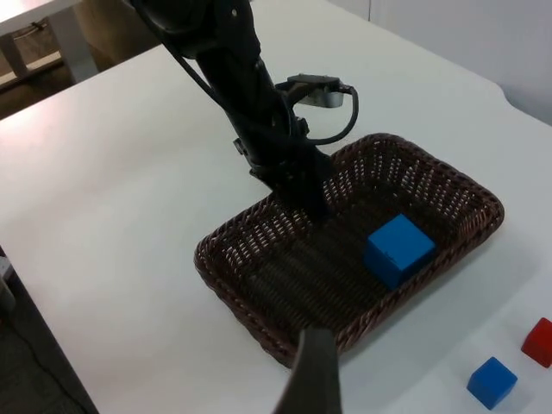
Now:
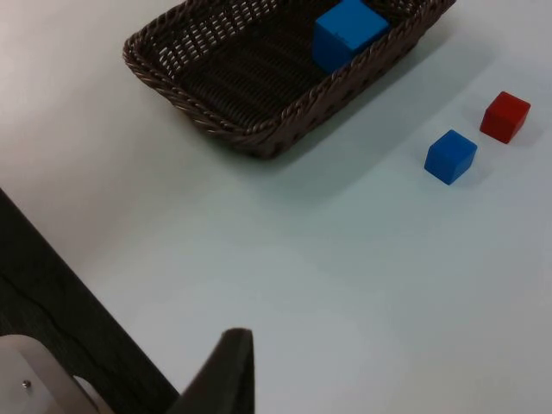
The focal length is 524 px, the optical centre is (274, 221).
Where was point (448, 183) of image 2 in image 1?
[490, 408]
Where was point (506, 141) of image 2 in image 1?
[546, 365]
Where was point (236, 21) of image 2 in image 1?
[295, 219]
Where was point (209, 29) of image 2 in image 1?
[270, 227]
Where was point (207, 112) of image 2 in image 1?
[265, 330]
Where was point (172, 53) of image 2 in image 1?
[236, 251]
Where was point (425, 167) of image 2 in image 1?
[468, 388]
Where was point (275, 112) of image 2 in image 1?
[326, 314]
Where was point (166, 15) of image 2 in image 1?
[234, 219]
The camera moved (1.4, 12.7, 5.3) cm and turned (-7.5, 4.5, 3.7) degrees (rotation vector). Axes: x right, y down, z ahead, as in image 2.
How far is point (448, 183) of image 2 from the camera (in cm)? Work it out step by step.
In image 1: (490, 408)
Lens distortion: small
Without the rotation = (490, 408) rotated by (7.5, -4.5, -3.7) degrees = (445, 318)
Shift in y = 318 - 183 = 135 px
Pixels from centre = 318 - 221 = 97 px
Depth = (focal length · move down - pixels from centre · move ahead) / shift = (524 · 12.7 - 97 · 5.3) / 135 = (6654.8 - 514.1) / 135 = 6140.7 / 135 = 45.5 cm
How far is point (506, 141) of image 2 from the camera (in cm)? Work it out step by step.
In image 1: (546, 365)
Lens distortion: small
Without the rotation = (546, 365) rotated by (7.5, -4.5, -3.7) degrees = (496, 274)
Shift in y = 274 - 141 = 133 px
Pixels from centre = 274 - 221 = 53 px
Depth = (focal length · move down - pixels from centre · move ahead) / shift = (524 · 12.7 - 53 · 5.3) / 133 = (6654.8 - 280.9) / 133 = 6373.9 / 133 = 47.9 cm
